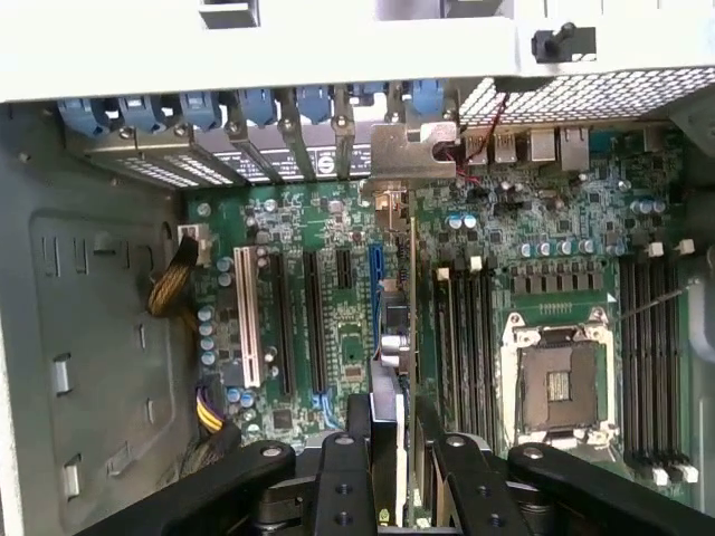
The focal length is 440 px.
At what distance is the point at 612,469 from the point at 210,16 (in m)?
0.38

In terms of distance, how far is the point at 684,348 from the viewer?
290 millimetres

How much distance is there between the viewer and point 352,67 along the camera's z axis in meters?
0.12

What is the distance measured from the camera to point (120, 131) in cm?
16.2

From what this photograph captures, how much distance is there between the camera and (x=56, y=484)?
15.0cm

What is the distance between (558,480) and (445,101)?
0.13 m

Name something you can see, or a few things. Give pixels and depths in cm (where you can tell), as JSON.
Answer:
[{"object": "motherboard", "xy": [350, 334], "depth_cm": 28.1}, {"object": "gpu", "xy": [391, 334]}, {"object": "empty CPU socket", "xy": [559, 386], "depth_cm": 28.7}]

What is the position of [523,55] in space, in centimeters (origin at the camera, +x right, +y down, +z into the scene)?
(4.9, -6.4, 12.8)

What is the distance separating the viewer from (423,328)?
0.926 ft

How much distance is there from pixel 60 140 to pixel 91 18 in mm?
60

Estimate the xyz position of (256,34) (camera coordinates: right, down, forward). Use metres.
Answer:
(-0.028, -0.067, 0.123)

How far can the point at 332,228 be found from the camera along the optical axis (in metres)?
0.28

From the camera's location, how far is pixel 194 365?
0.28 meters

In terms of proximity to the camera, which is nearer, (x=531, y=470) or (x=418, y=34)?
(x=531, y=470)

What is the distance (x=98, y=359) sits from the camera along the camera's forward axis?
0.18 m

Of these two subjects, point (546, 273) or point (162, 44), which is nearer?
point (162, 44)

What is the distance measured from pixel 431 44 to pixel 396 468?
0.12 m
